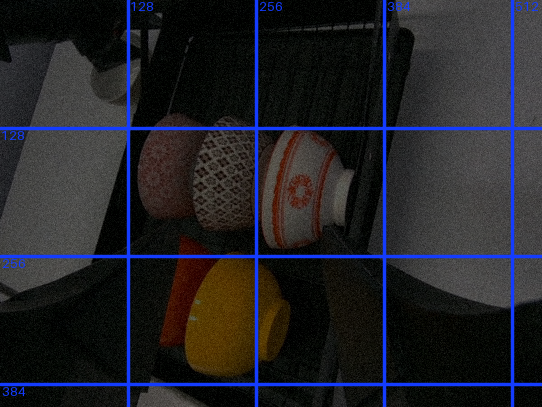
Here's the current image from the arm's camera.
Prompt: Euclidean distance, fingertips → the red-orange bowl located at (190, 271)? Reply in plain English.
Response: roughly 199 mm

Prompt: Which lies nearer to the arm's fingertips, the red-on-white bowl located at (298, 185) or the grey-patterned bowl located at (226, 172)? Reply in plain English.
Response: It would be the red-on-white bowl.

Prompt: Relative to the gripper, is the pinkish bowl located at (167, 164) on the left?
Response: Yes.

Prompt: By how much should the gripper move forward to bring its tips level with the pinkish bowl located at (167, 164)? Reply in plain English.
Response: 149 mm ahead.

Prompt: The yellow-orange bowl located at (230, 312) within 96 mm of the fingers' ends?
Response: No.

